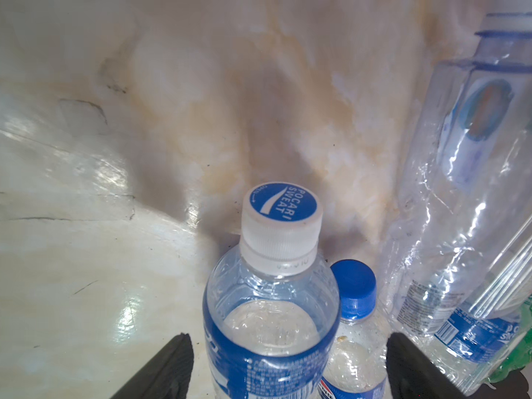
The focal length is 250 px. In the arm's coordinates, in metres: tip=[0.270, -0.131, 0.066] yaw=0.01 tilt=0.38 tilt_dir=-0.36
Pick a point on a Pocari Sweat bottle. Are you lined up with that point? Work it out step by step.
Pocari Sweat bottle: pixel (272, 294)
Spot straight below the gripper: (285, 351)
Error right in the picture ≈ -0.001 m
Error up in the picture ≈ 0.016 m
Picture right, in the arm's axes = (cos(yaw), sin(yaw)) = (cos(0.01), sin(0.01)) = (1.000, 0.010)
Picture up, in the arm's axes = (-sin(yaw), cos(yaw)) = (-0.010, 1.000)
Move = error right * picture right + error up * picture up = -0.001 * (1.000, 0.010) + 0.016 * (-0.010, 1.000) = (-0.001, 0.016) m
Target = tip + move = (0.270, -0.131) + (-0.001, 0.016) = (0.269, -0.115) m
Length of the move = sqrt((-0.001)^2 + 0.016^2) = 0.016 m
Lined up (within 0.02 m)? 0.016 < 0.02, so yes
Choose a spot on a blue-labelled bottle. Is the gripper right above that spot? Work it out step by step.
Blue-labelled bottle: pixel (509, 103)
Spot straight below the gripper: (285, 351)
Error right in the picture ≈ 0.090 m
Error up in the picture ≈ 0.075 m
Picture right, in the arm's axes = (cos(yaw), sin(yaw)) = (cos(0.01), sin(0.01)) = (1.000, 0.010)
Picture up, in the arm's axes = (-sin(yaw), cos(yaw)) = (-0.010, 1.000)
Move = error right * picture right + error up * picture up = 0.090 * (1.000, 0.010) + 0.075 * (-0.010, 1.000) = (0.089, 0.076) m
Target = tip + move = (0.270, -0.131) + (0.089, 0.076) = (0.359, -0.055) m
Length of the move = sqrt(0.089^2 + 0.076^2) = 0.117 m
Lined up (within 0.02 m)? 0.117 >= 0.02, so no
